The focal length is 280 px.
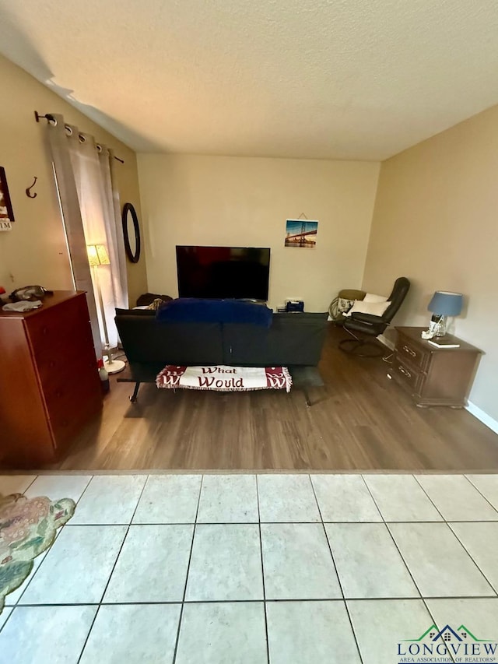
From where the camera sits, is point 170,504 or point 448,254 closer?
point 170,504

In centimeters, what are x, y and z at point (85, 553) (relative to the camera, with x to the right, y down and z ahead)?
(-79, 107, 136)

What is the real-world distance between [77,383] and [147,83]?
2.29 meters

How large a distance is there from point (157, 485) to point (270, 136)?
3.64 meters

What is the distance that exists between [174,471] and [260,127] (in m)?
3.33

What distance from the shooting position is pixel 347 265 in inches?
188

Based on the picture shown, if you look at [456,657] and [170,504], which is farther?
[170,504]

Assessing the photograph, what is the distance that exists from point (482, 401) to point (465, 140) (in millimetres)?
2391

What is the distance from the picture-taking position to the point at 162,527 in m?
1.49

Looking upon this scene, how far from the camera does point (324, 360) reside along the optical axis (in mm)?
3514

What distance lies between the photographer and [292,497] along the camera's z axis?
1672 mm

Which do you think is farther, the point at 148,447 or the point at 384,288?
the point at 384,288

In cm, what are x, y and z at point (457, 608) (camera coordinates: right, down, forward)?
(88, 117, 119)

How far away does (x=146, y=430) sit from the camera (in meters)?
2.20

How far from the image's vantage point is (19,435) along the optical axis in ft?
5.85

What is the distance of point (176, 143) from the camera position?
12.0 feet

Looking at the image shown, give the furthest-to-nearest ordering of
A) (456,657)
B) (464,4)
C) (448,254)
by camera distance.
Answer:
(448,254) → (464,4) → (456,657)

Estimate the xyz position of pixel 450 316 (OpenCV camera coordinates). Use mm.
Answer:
(1841, -142, 2582)

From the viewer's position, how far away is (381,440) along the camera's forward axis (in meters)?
2.17

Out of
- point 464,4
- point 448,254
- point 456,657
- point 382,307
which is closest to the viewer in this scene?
point 456,657

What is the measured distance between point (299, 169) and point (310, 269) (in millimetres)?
1525

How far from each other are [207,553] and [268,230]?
13.9 feet

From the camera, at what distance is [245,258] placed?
4.43 meters
